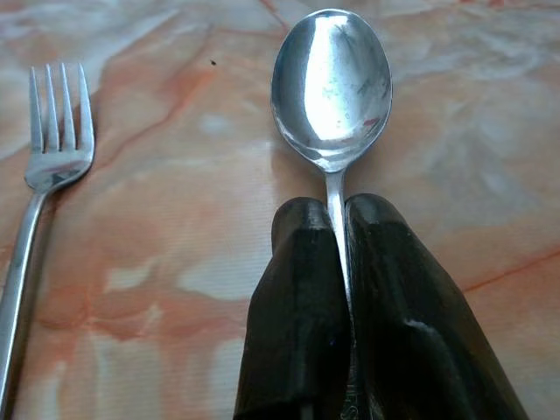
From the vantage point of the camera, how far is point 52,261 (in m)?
0.109

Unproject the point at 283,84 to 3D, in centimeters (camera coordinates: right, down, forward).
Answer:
(0.1, -4.3, 12.5)

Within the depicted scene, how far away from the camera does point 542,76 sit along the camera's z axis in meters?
0.165

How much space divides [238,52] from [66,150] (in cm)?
9.1

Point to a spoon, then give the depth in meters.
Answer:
(331, 83), 0.120 meters

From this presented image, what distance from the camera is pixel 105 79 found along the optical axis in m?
0.159

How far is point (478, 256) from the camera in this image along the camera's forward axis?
111 millimetres

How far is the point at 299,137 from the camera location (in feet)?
0.405

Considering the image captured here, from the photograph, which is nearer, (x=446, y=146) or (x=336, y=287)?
(x=336, y=287)

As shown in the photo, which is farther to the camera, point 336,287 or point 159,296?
point 159,296

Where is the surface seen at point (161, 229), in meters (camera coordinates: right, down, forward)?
(-0.039, 0.008, 0.116)

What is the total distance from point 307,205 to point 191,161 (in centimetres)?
5.5

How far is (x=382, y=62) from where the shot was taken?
0.395 ft

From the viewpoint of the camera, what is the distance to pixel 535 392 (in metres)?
0.089

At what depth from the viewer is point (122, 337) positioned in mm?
97

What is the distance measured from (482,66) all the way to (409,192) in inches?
3.66

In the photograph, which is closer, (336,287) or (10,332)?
(336,287)

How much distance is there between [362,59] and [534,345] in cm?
10.0
